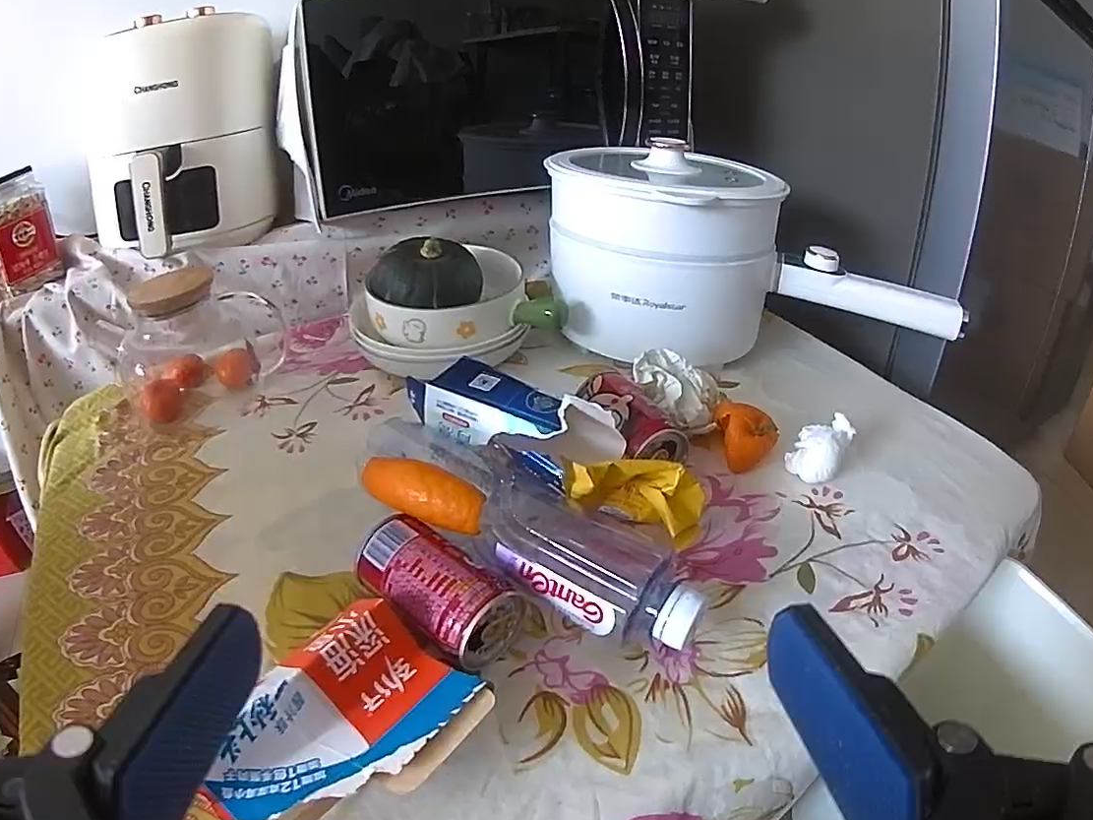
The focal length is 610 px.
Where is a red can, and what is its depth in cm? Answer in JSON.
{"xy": [441, 590], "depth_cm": 29.0}
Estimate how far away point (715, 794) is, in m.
0.238
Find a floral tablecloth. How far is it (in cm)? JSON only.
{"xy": [637, 767], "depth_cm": 25.2}
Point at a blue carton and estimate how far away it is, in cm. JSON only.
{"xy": [490, 403], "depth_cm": 36.5}
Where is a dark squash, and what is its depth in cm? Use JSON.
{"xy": [426, 275], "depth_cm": 50.3}
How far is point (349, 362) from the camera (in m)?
0.577
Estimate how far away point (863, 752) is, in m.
0.070
